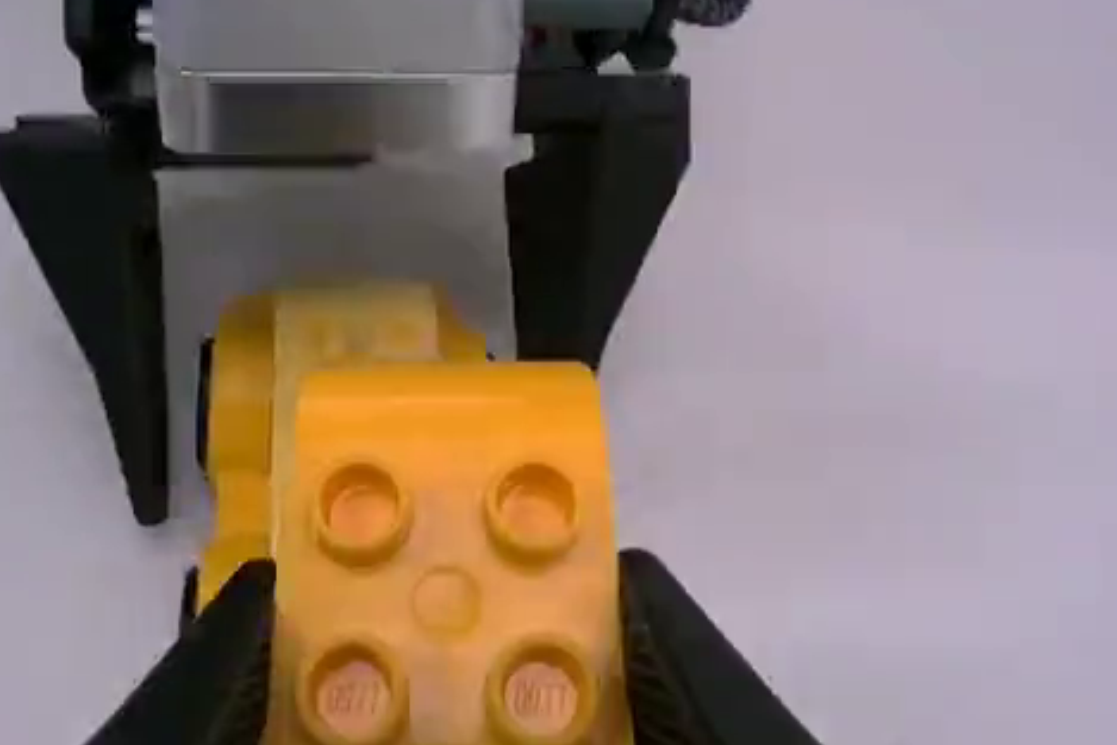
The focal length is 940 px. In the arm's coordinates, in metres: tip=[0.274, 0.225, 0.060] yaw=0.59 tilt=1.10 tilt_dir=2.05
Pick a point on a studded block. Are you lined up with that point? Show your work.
Studded block: pixel (448, 603)
Going straight down, the gripper lands at: (457, 610)
Offset right in the picture ≈ -0.003 m
Offset up in the picture ≈ -0.002 m
Picture right, in the arm's axes = (cos(yaw), sin(yaw)) = (cos(0.59), sin(0.59)) = (0.831, 0.556)
Picture up, in the arm's axes = (-sin(yaw), cos(yaw)) = (-0.556, 0.831)
Move = offset right × picture right + offset up × picture up = -0.003 × (0.831, 0.556) + (-0.002) × (-0.556, 0.831) = (-0.001, -0.003) m
New position = tip + move = (0.274, 0.225) + (-0.001, -0.003) = (0.273, 0.222) m
Distance to move = √((-0.001)² + (-0.003)²) = 0.003 m
Lined up (within 0.02 m)? 0.003 < 0.02, so yes
